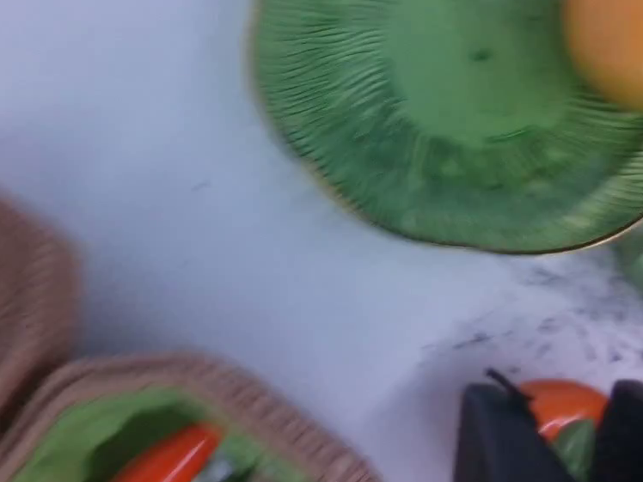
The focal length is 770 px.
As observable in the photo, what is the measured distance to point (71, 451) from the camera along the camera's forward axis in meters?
0.329

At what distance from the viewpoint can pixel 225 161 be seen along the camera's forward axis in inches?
18.55

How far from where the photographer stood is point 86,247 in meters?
0.467

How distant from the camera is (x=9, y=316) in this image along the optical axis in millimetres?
390

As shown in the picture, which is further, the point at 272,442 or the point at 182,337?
the point at 182,337

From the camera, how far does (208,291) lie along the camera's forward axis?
0.453 m

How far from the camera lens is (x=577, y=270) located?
17.10 inches

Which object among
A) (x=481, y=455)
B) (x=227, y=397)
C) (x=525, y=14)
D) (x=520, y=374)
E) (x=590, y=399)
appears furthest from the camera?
(x=525, y=14)

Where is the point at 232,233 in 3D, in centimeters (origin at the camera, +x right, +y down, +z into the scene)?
(-5.3, -0.5, 46.0)

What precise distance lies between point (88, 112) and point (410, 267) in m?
0.227

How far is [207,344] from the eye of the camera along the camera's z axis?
1.459ft

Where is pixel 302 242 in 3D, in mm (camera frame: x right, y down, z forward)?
(-11, 1, 455)

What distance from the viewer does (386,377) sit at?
43.1 cm

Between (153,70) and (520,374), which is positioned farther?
(153,70)

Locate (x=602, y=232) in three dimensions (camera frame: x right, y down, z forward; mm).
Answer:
(142, -4, 412)

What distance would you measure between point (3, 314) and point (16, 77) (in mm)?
185

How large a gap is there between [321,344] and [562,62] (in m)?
0.214

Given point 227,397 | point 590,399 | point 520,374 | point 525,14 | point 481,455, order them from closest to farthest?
point 481,455, point 227,397, point 590,399, point 520,374, point 525,14

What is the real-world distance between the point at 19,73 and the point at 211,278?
195mm

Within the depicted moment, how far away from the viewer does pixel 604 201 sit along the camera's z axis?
1.395ft

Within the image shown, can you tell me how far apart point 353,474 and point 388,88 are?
247mm

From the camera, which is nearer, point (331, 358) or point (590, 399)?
point (590, 399)

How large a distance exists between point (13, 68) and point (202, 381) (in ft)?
0.987
